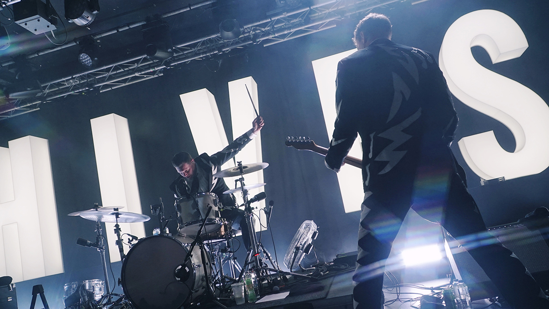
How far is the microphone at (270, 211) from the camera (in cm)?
400.0
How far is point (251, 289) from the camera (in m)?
3.242
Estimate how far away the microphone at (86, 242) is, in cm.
471.1
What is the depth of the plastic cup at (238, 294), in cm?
320.7
